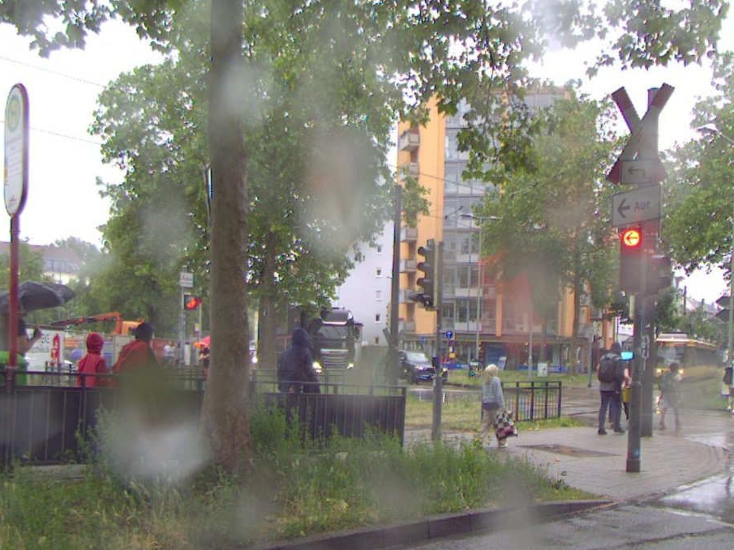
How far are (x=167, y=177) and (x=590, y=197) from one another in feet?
59.9

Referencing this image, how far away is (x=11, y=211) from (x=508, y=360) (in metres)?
63.9

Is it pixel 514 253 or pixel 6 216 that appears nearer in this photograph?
pixel 6 216

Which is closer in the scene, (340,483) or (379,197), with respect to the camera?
(340,483)

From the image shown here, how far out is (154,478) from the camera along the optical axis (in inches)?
244

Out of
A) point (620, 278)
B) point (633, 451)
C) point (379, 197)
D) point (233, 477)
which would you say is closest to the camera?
point (233, 477)

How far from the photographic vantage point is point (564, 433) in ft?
47.6

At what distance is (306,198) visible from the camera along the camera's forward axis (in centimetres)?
2857

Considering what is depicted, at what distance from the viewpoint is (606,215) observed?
36.2ft

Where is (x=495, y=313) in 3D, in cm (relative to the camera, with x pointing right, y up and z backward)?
(1068, -311, -6729)

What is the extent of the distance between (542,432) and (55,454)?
9738mm

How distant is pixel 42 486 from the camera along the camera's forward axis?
21.6 feet

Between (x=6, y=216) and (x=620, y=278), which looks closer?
(x=6, y=216)

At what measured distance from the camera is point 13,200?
7173mm

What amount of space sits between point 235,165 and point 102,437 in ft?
8.52

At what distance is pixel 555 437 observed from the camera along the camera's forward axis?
45.2ft

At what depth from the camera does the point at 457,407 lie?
2038 centimetres

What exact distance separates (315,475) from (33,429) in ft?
8.80

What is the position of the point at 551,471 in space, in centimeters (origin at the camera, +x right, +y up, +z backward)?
(233, -239, -1005)

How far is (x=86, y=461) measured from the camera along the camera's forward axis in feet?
20.2

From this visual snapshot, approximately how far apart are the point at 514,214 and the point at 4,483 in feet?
158

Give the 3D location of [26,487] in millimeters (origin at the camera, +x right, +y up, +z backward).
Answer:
(-2898, -1724, -6515)

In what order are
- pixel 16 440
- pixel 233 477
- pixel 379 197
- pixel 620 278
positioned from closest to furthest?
pixel 233 477 → pixel 16 440 → pixel 620 278 → pixel 379 197
